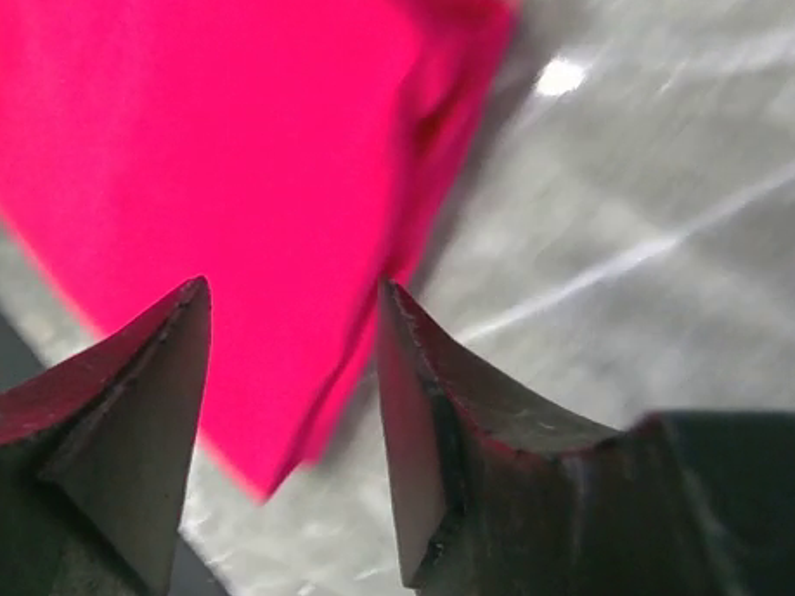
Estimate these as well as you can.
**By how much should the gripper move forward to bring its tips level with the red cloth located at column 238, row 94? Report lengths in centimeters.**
9.2 cm

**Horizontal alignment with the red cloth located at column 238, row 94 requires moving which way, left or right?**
left

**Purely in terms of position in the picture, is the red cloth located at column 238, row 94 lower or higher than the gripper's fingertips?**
higher

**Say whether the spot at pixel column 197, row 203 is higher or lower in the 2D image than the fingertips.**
higher

